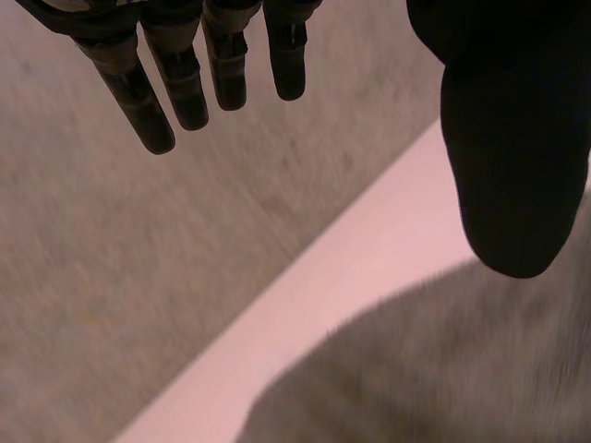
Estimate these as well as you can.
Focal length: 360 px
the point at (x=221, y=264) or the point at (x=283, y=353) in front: the point at (x=283, y=353)
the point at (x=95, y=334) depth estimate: 53.4 cm
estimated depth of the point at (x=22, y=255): 49.8 cm
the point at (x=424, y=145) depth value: 74.0 cm
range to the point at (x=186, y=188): 59.6 cm
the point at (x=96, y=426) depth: 53.2 cm
